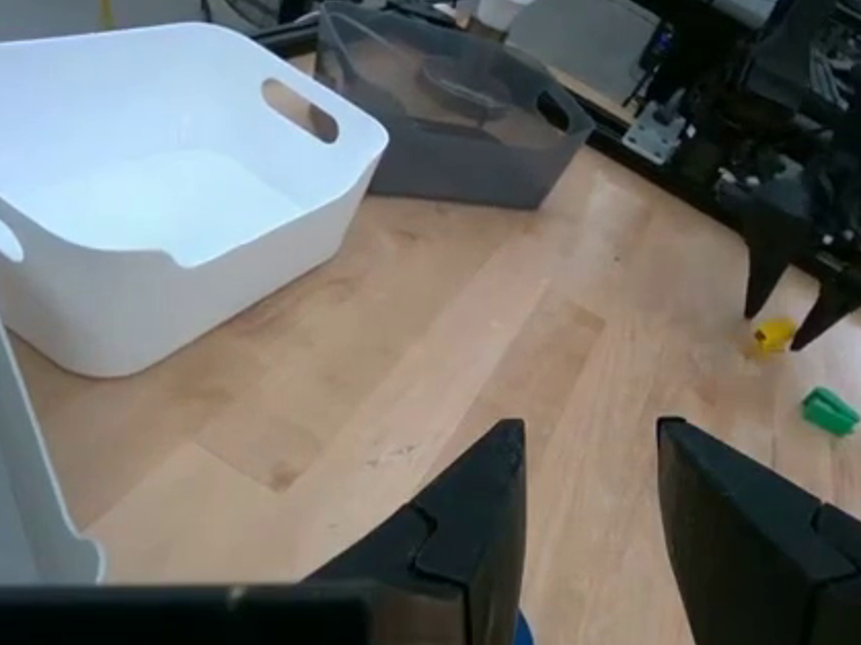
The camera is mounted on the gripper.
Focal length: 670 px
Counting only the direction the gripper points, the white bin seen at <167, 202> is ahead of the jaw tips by 282mm.
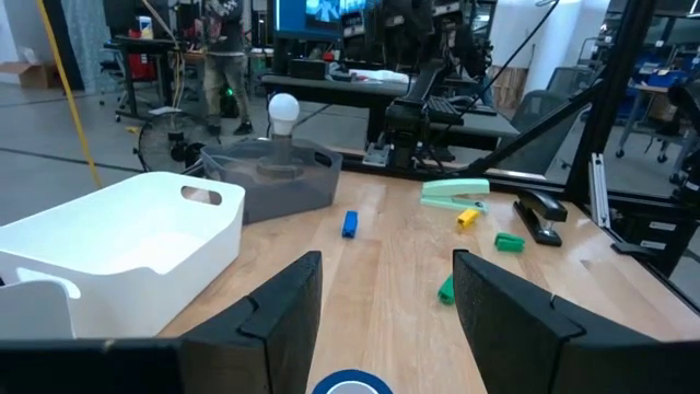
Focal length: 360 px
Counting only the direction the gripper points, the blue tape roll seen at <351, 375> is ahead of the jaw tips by 101mm.
